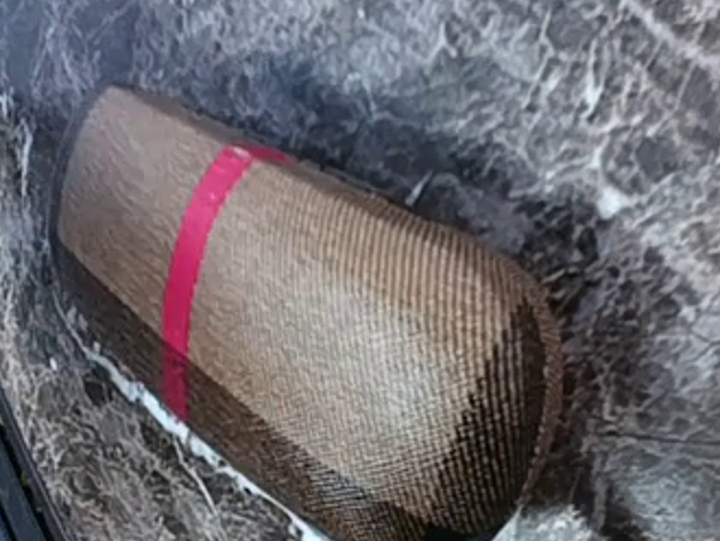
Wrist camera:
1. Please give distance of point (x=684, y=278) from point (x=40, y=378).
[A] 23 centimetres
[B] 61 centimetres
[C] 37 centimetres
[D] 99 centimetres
A
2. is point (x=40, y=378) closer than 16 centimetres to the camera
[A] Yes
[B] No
B
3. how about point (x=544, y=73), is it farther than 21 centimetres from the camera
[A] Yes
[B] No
B
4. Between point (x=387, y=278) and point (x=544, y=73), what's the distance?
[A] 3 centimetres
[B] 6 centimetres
B
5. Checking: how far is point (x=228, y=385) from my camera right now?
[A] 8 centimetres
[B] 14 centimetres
B
